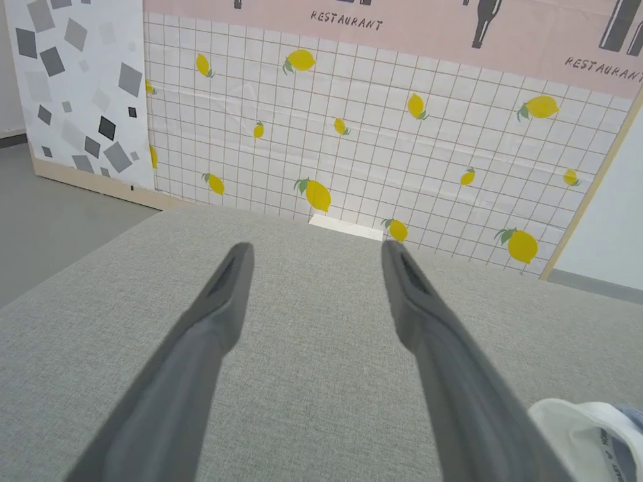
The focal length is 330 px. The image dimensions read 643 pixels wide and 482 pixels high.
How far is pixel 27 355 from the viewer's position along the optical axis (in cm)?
23.0

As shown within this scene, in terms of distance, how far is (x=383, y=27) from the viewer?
74.9 centimetres

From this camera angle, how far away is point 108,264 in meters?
0.336

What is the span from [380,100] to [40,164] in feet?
4.257

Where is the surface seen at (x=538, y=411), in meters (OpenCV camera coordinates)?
(0.153, 0.120, 0.235)

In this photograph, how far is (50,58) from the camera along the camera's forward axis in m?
0.952

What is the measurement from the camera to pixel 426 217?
94.3 centimetres

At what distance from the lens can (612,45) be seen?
68.4 centimetres

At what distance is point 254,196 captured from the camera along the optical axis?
3.384 feet

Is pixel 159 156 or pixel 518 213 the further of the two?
pixel 159 156

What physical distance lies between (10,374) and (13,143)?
1.855 m

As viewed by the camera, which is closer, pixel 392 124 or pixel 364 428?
pixel 364 428

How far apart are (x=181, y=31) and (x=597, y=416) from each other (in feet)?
3.568

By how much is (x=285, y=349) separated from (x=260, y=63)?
81.4cm

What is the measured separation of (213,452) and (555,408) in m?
0.233

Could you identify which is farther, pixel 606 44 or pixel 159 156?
pixel 159 156

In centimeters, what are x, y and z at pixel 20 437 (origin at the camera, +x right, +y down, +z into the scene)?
(-18.2, 12.0, 18.2)

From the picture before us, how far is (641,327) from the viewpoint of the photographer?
0.384 meters

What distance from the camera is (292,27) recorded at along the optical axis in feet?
2.574

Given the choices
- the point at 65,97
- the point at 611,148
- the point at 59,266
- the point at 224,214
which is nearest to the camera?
the point at 224,214

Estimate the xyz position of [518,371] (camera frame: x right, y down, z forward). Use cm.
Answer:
(16.7, 11.0, 28.2)

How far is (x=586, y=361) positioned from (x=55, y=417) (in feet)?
1.412

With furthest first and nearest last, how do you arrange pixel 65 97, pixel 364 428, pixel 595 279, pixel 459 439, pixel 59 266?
pixel 595 279
pixel 65 97
pixel 59 266
pixel 364 428
pixel 459 439
